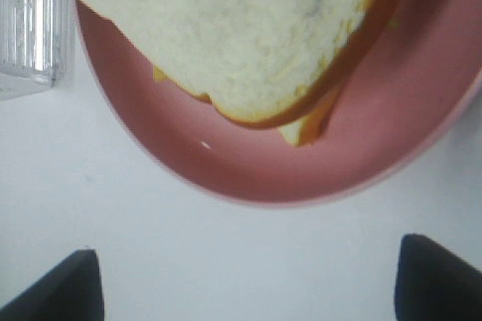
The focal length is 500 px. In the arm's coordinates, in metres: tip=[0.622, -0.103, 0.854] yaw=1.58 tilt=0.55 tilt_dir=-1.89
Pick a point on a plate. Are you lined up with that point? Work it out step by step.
Plate: at (434, 57)
Going straight down, the gripper lands at: (344, 195)
Error right in the image: about 0.025 m
Error up in the image: about 0.053 m
Image right, in the arm's axes = (cos(yaw), sin(yaw)) = (cos(1.58), sin(1.58)) = (-0.009, 1.000)
Image up, in the arm's axes = (-sin(yaw), cos(yaw)) = (-1.000, -0.009)
Move = error right * image right + error up * image up = 0.025 * (-0.009, 1.000) + 0.053 * (-1.000, -0.009) = (-0.053, 0.025) m
Target = tip + move = (0.622, -0.103) + (-0.053, 0.025) = (0.569, -0.078) m
Length of the move = sqrt((-0.053)^2 + 0.025^2) = 0.059 m
Lined up (within 0.02 m)? 0.059 >= 0.02, so no
